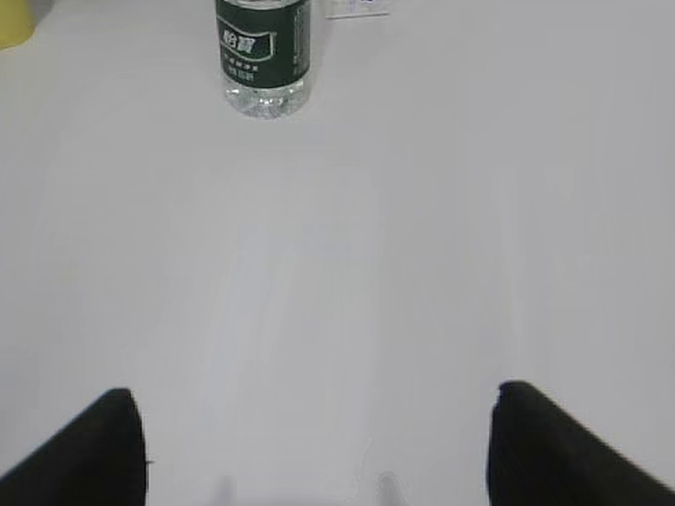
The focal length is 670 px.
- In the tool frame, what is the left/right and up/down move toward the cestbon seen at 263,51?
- 2.7 centimeters to the left / 4.0 centimeters up
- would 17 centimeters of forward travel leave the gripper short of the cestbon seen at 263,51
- Yes
